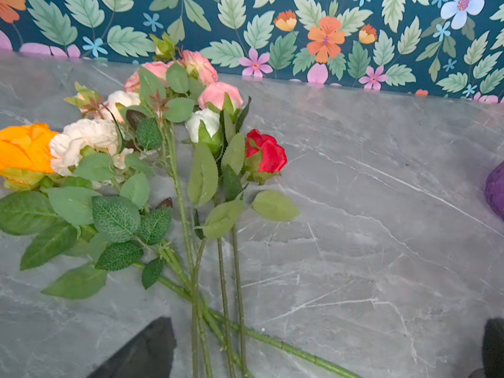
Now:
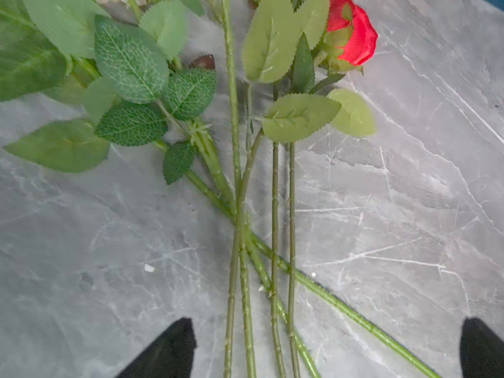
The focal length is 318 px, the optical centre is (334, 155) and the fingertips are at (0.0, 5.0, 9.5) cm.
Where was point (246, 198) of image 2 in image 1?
[200, 283]
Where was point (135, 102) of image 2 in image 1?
[120, 242]
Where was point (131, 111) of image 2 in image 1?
[118, 248]
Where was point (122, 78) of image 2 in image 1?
[111, 229]
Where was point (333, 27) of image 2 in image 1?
[250, 154]
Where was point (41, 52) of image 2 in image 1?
[61, 229]
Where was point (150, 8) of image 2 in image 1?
[125, 182]
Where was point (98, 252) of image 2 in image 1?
[102, 348]
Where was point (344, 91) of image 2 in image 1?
[269, 191]
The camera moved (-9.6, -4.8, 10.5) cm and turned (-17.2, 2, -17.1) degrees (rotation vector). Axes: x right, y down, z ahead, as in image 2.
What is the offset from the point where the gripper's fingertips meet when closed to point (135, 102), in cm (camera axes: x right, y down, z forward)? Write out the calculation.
Match in image 1: (120, 242)
Lens distortion: small
Without the rotation = (120, 242) rotated by (17.2, -2, 17.1) degrees = (103, 78)
Disparity in x = 103 − 135 = -32 px
Pixels from centre = 103 − 334 = -231 px
Depth = (focal length × move right − pixels from centre × move ahead) / disparity = (318 × (-9.6) − (-231) × 10.5) / (-32) = (-3052.8 − (-2425.5)) / (-32) = -627.3 / (-32) = 19.6 cm
Right of the camera ≈ -12.2 cm
Down from the camera ≈ -3.0 cm
From the fingertips = (right, down, depth) − fingertips = (-12.2, -3.0, 19.6) − (0.0, 5.0, 9.5) = (-12.2, -8.0, 10.1) cm
Between the fingers? no
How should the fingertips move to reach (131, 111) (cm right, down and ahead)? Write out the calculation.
Match in image 1: (118, 248)
Lens distortion: small
Without the rotation = (118, 248) rotated by (17.2, -2, 17.1) degrees = (100, 83)
Disparity in x = 100 − 131 = -31 px
Pixels from centre = 100 − 334 = -234 px
Depth = (focal length × move right − pixels from centre × move ahead) / disparity = (318 × (-9.6) − (-234) × 10.5) / (-31) = (-3052.8 − (-2457)) / (-31) = -595.8 / (-31) = 19.2 cm
Right of the camera ≈ -12.2 cm
Down from the camera ≈ -2.4 cm
From the fingertips = (right, down, depth) − fingertips = (-12.2, -2.4, 19.2) − (0.0, 5.0, 9.5) = (-12.2, -7.4, 9.7) cm
Between the fingers? no
